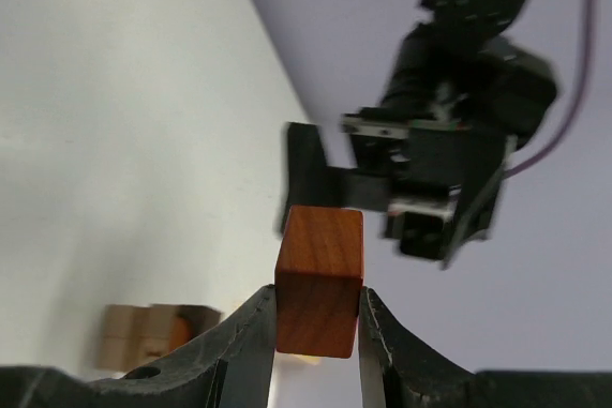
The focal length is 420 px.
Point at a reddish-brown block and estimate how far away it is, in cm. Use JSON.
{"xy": [319, 270], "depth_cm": 13.9}
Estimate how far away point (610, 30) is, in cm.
69.9
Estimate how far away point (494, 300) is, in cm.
72.6
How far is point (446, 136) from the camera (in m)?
0.241
